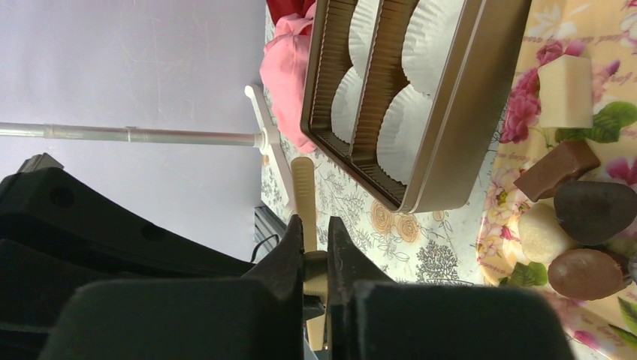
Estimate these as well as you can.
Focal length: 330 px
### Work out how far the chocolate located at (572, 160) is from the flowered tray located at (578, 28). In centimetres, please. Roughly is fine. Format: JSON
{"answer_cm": 7}

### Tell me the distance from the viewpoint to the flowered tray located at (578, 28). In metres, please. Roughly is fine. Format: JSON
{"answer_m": 0.17}

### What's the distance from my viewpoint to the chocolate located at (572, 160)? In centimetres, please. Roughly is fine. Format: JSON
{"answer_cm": 16}

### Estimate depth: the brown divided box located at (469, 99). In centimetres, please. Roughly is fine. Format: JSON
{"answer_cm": 20}

